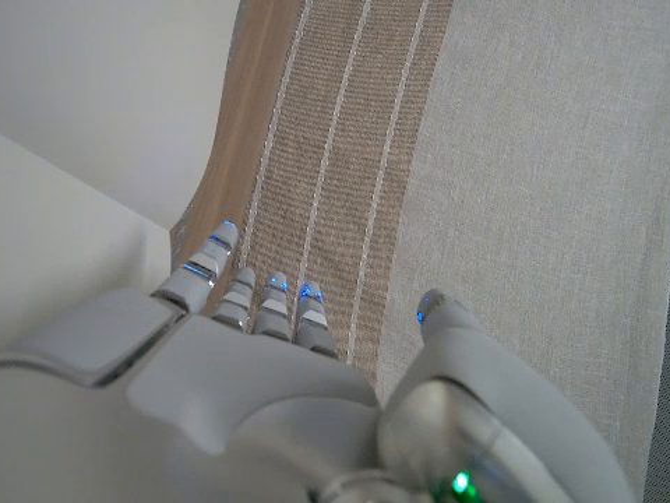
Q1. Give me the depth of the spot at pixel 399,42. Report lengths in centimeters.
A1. 63.3 centimeters

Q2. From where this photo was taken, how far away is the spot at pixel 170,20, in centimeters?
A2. 18.1 centimeters

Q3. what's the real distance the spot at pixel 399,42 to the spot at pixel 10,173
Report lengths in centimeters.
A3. 67.7 centimeters

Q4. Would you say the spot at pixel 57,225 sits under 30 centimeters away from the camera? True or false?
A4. true

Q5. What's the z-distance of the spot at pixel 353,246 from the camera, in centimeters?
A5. 57.5 centimeters

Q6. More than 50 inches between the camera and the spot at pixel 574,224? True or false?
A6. false

